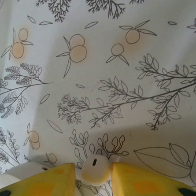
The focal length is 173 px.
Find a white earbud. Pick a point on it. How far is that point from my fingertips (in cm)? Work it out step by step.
Where the fingertips would meet: pixel (93, 171), depth ≈ 9.3 cm
White earbud: pixel (95, 169), depth ≈ 8.9 cm
Ahead = object depth - fingertip depth = 8.9 - 9.3 = -0.4 cm
Right of the fingertips ≈ 0.1 cm
Down from the fingertips ≈ -0.2 cm
Total distance = √(ahead² + right² + down²) = √((-0.4)² + 0.1² + (-0.2)²) = 0.5 cm
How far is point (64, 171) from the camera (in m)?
0.08
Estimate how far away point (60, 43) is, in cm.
9.9
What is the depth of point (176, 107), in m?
0.08
